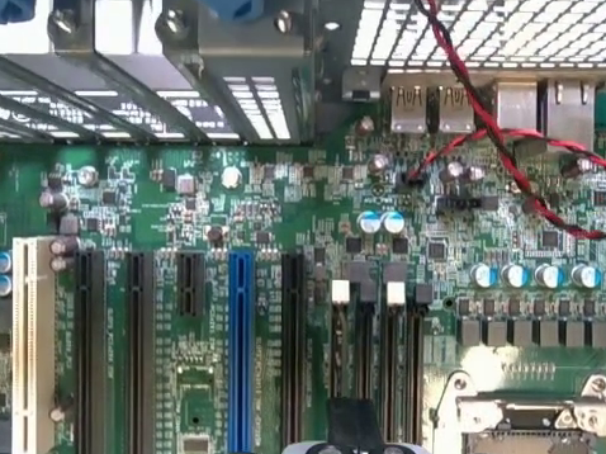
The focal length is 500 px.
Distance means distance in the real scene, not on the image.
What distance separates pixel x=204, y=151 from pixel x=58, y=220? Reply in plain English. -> In the real scene, pixel x=204, y=151 and pixel x=58, y=220 are separated by 66 mm, point to point.
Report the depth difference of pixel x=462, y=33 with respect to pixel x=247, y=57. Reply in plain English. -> Subtracting the depth of pixel x=247, y=57 from that of pixel x=462, y=33 gives 41 mm.
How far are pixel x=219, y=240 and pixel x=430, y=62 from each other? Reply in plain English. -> The 3D distance between pixel x=219, y=240 and pixel x=430, y=62 comes to 105 mm.
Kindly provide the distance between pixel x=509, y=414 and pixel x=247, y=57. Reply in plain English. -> A straight line from pixel x=509, y=414 to pixel x=247, y=57 would be 179 mm long.
